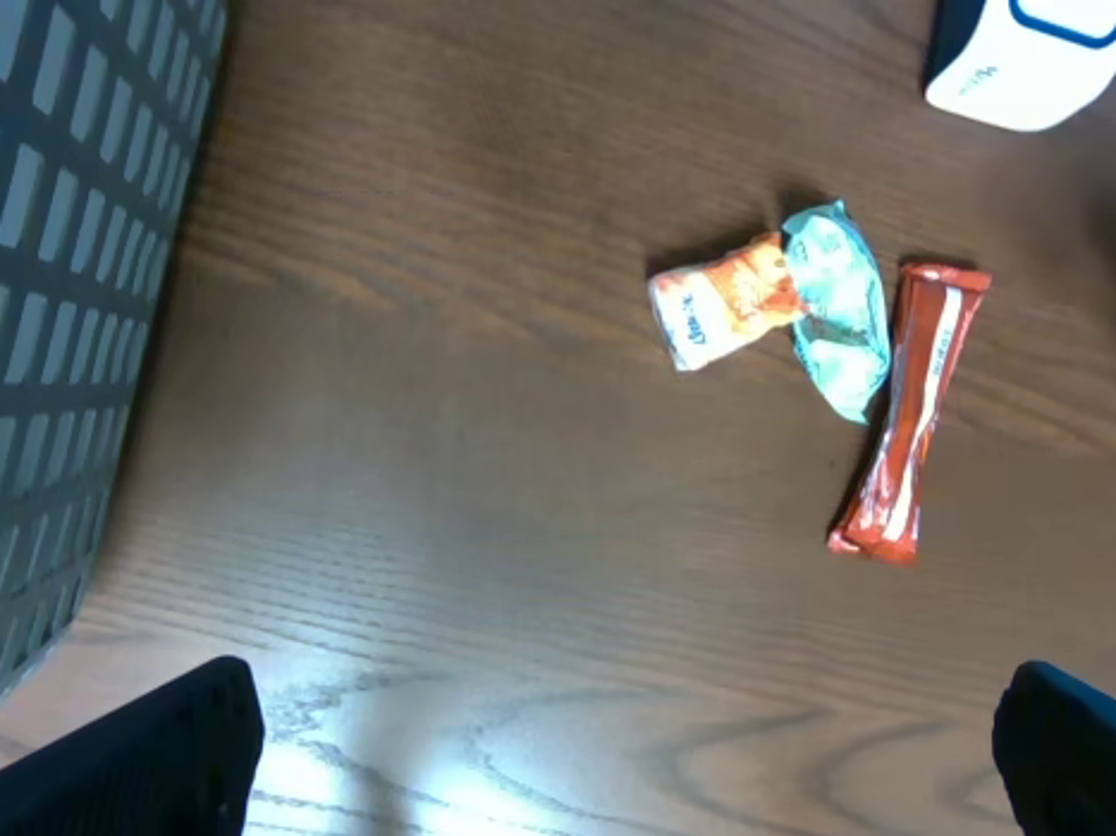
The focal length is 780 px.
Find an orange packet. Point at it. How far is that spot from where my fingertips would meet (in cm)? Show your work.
Where the fingertips would meet: pixel (614, 706), depth: about 9.5 cm
Orange packet: pixel (942, 290), depth: about 44.4 cm
Forward = object depth - fingertip depth = 44.4 - 9.5 = 34.9 cm
Right of the fingertips: about 18.5 cm
Down from the fingertips: about -11.5 cm
Straight-line distance = sqrt(forward^2 + right^2 + down^2) = sqrt(34.9^2 + 18.5^2 + (-11.5)^2) = 41.1 cm
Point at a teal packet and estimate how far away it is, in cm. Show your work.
Position in the image: (832, 263)
Edges: (829, 207), (849, 419)
Apparent size = sqrt((849 - 829)^2 + (419 - 207)^2) = 213 px
Physical size: about 11.6 cm
Depth = focal length * physical size / apparent size = 780 * 11.6 / 213 = 42.5 cm
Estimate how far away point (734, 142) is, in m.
0.44
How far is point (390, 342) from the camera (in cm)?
39.9
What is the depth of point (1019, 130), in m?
0.47
